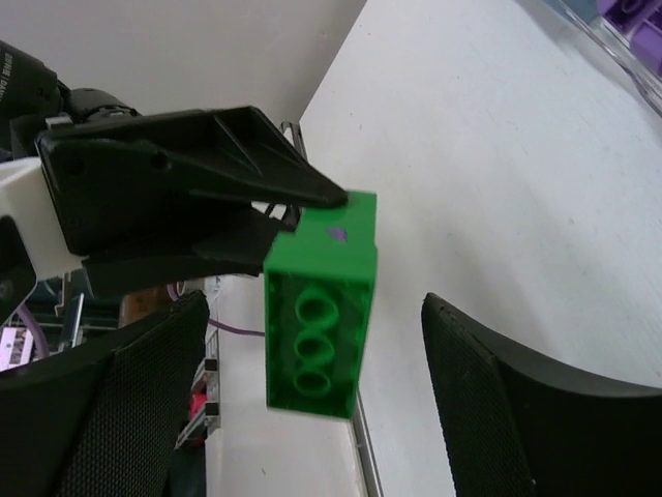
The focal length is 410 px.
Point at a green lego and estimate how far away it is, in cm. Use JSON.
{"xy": [321, 268], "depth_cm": 11.4}
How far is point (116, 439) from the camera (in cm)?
8.5
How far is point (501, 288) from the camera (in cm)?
34.7
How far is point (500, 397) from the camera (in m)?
0.079
